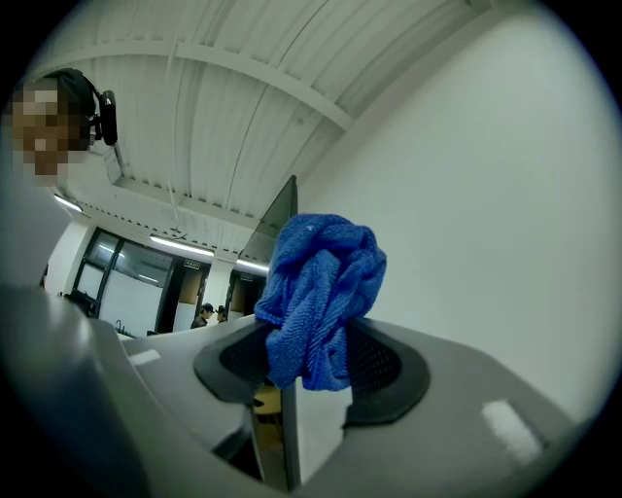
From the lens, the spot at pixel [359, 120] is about 2.9 ft away.
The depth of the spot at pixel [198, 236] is 8.6 ft.
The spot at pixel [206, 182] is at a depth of 5.0 ft.
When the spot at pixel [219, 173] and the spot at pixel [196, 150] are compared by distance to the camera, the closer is the spot at pixel [196, 150].
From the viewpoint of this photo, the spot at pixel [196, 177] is 4.7 ft away.
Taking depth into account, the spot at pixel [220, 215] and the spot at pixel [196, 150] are 3.1 ft apart.
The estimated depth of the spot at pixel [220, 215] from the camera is 6.2 ft.
